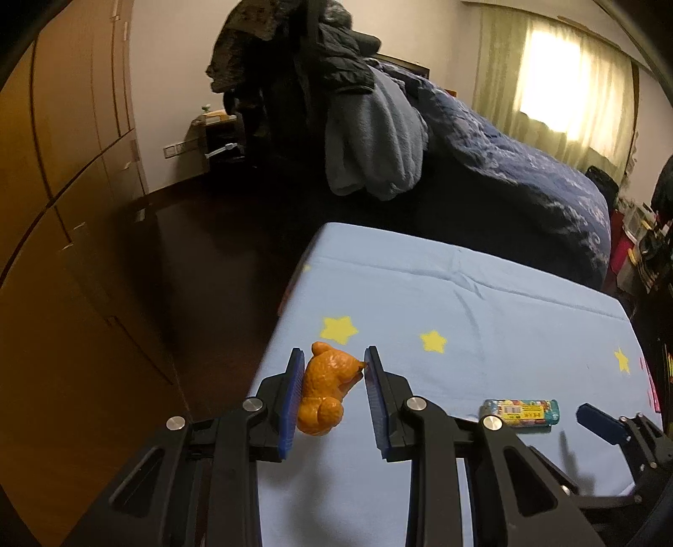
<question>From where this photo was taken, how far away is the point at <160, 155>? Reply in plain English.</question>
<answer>Roughly 130.7 cm from the viewpoint.</answer>
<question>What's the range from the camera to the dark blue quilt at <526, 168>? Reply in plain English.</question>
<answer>It's about 52.0 cm away.</answer>
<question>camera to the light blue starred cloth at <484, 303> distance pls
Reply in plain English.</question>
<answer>It's roughly 22.9 cm from the lens.</answer>
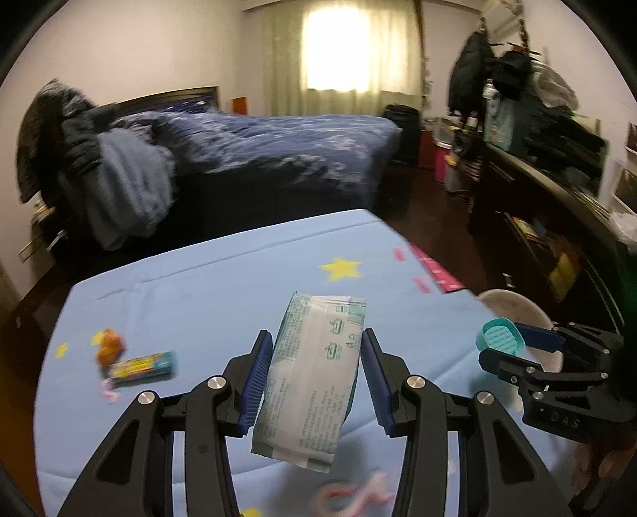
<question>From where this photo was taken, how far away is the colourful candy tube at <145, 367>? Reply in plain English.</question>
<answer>Roughly 17.4 cm from the viewpoint.</answer>
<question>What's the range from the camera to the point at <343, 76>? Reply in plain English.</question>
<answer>It's about 229.3 cm away.</answer>
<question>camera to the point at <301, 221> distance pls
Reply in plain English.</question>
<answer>It's roughly 40.2 cm from the lens.</answer>
